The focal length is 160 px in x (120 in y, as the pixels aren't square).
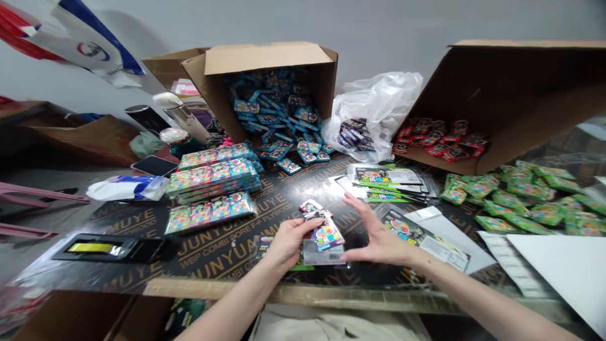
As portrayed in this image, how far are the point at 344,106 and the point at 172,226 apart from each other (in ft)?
2.234

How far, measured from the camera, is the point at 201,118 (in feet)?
2.053

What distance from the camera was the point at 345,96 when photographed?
1.778 ft

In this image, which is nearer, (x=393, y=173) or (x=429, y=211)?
(x=429, y=211)

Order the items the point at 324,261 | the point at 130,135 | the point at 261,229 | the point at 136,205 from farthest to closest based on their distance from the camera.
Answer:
the point at 130,135, the point at 136,205, the point at 261,229, the point at 324,261

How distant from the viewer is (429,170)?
1.659ft

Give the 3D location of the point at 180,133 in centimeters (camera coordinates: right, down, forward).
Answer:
(-39.4, -15.8, 51.7)

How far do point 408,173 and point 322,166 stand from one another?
28.1cm

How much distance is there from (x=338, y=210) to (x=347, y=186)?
10.3 centimetres

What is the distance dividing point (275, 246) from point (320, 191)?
0.806ft

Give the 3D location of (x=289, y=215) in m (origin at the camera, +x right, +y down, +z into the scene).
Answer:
(-0.036, 0.157, 0.422)

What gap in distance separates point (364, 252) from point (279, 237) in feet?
0.447

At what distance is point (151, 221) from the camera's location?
17.28 inches

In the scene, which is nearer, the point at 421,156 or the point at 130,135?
the point at 421,156

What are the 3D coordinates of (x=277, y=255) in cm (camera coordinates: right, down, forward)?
(-3.7, 17.1, 24.3)

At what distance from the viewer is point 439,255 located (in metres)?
0.334

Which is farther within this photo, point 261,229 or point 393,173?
point 393,173

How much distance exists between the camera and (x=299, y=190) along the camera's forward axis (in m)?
0.475

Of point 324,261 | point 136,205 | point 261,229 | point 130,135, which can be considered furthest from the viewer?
point 130,135

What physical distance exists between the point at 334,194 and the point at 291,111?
457 millimetres

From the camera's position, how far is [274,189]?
0.485m

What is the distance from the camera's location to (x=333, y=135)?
514 mm

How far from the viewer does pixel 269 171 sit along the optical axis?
1.776 feet
